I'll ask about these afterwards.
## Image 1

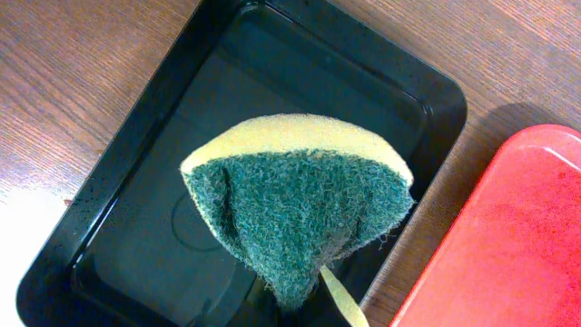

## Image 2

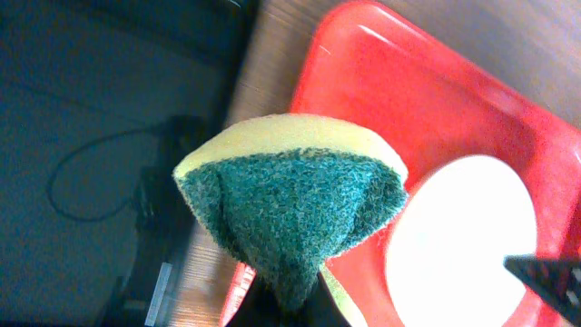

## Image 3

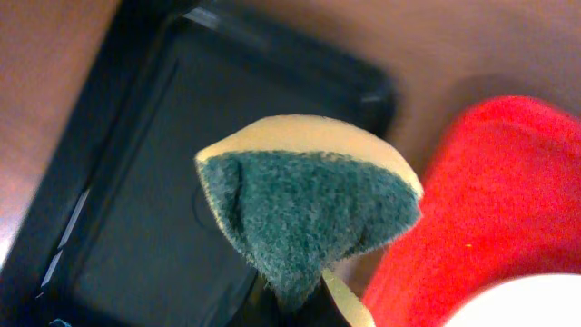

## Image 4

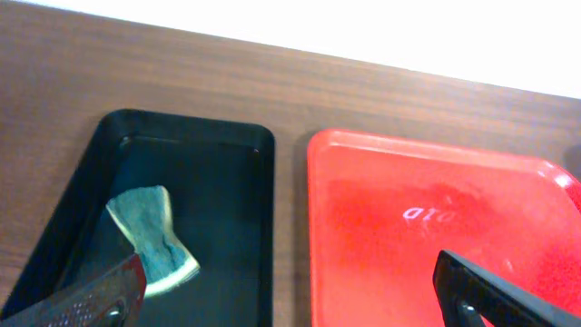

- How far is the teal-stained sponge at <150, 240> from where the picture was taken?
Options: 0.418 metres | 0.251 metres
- 0.251 metres
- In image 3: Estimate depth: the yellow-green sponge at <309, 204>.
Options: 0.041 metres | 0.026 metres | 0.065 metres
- 0.065 metres
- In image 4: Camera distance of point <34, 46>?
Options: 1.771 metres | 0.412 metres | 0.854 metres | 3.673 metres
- 0.412 metres
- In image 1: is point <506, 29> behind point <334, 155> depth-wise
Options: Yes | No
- Yes
